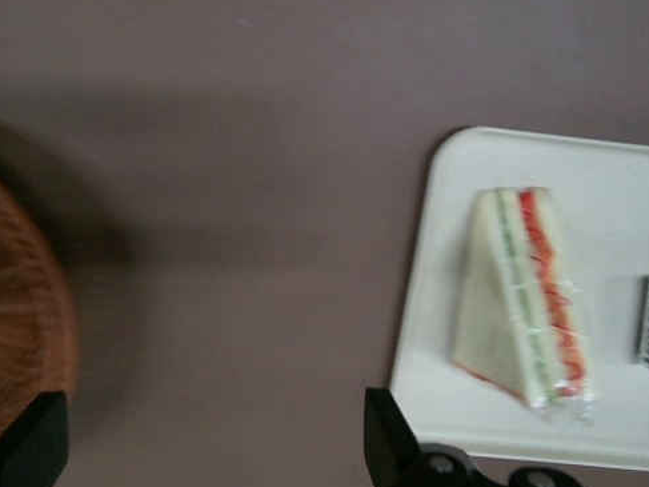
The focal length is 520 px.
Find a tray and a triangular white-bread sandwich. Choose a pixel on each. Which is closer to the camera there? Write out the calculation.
Tray: pixel (629, 200), depth ~ 38.0 cm
Triangular white-bread sandwich: pixel (520, 339), depth ~ 33.7 cm
Depths: 33.7 < 38.0
Closer to the camera: triangular white-bread sandwich
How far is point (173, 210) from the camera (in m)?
0.38
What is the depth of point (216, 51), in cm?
35.3
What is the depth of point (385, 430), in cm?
12.7
